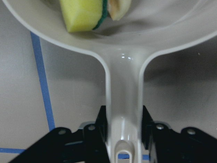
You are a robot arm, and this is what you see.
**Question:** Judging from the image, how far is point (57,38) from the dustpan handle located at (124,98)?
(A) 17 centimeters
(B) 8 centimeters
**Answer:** (B)

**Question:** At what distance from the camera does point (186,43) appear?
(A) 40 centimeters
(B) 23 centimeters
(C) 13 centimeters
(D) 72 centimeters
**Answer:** (C)

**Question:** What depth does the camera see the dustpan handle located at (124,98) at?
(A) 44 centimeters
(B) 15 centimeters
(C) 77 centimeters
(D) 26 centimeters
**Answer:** (B)

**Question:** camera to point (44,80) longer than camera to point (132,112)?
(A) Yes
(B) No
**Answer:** (A)

